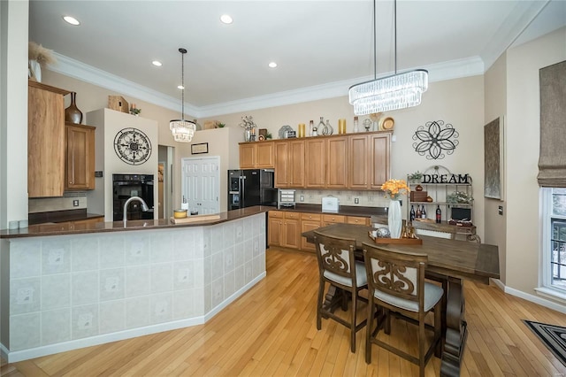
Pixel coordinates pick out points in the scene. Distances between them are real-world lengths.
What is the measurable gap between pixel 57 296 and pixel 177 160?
423 centimetres

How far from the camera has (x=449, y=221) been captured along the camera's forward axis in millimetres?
3520

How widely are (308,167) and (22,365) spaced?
4.24 m

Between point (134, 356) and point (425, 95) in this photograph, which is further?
point (425, 95)

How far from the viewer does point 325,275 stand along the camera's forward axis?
219cm

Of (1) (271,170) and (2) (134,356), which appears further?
(1) (271,170)

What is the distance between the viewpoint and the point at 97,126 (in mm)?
3787

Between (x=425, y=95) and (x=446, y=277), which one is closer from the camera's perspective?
(x=446, y=277)

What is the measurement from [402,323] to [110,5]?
4.60 m

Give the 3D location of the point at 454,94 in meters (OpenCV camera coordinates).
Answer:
(2.83, -1.56, 3.71)

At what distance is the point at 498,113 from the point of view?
307 cm

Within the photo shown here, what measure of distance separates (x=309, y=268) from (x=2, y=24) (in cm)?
442

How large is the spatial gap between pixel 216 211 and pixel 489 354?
475 cm

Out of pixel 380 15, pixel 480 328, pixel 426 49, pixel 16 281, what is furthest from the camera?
pixel 426 49

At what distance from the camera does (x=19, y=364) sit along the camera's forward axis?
5.74 feet

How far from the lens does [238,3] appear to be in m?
2.42

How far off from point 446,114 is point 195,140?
522cm

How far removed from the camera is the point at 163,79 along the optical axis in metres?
4.27

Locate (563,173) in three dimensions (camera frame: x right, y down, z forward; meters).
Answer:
(3.03, -0.16, 2.42)

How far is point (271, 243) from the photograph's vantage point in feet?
15.9

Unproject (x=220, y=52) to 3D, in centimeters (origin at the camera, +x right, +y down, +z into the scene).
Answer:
(-94, -204, 337)

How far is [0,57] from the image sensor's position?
1990 mm

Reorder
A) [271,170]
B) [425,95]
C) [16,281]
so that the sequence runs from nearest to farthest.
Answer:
1. [16,281]
2. [425,95]
3. [271,170]
